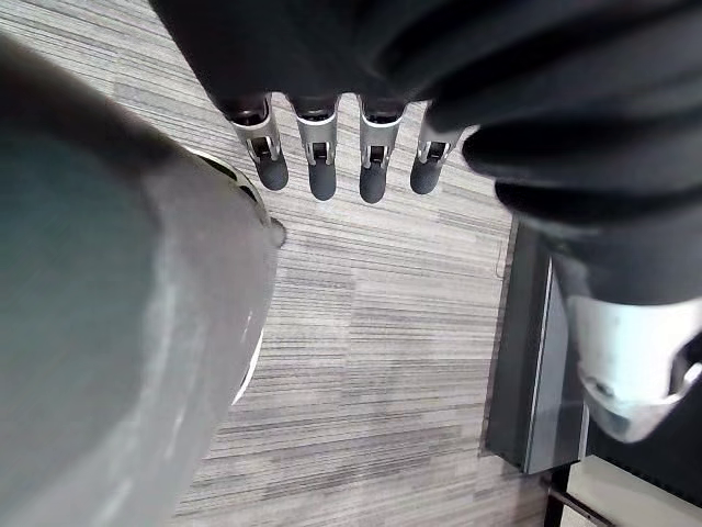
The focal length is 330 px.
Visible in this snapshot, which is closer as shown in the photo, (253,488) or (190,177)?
(190,177)

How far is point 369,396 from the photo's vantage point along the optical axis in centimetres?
74.6

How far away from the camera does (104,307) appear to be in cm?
6.3

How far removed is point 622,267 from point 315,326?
0.633m

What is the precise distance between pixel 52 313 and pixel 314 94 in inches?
2.87

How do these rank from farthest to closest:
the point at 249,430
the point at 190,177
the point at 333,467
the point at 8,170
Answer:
the point at 333,467 > the point at 249,430 > the point at 190,177 > the point at 8,170

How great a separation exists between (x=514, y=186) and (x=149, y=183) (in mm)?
83

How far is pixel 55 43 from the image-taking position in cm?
45.0

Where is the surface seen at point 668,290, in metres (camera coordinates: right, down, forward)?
(0.058, 0.003, 0.063)

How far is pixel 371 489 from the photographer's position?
2.531ft

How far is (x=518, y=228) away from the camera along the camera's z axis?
3.084 feet

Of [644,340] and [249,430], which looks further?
[249,430]

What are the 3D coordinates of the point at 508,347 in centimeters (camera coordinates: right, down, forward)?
(41.6, 20.7, 93.3)

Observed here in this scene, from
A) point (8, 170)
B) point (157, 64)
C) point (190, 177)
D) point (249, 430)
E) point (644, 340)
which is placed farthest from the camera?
point (249, 430)

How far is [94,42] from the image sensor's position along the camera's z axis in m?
0.470

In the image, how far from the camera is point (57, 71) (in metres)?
0.067

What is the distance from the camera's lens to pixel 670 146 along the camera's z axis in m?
0.048

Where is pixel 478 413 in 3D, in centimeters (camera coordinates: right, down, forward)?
(33.1, 38.9, 92.8)

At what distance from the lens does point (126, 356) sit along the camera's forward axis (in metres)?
0.067

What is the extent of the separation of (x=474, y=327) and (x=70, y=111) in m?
0.917

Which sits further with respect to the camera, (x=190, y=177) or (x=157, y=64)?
(x=157, y=64)

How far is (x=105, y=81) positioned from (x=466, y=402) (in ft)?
3.274

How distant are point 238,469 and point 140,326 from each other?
67.9cm
